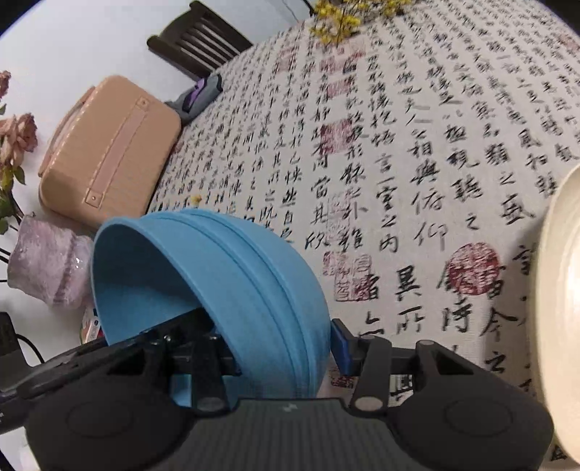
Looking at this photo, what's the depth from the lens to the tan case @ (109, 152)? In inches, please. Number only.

15.8

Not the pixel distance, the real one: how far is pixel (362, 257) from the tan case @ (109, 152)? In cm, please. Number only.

49.3

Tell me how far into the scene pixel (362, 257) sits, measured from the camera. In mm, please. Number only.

218

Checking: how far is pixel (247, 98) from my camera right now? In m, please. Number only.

0.428

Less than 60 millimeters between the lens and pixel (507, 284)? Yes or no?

No

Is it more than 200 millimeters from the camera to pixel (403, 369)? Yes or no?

No

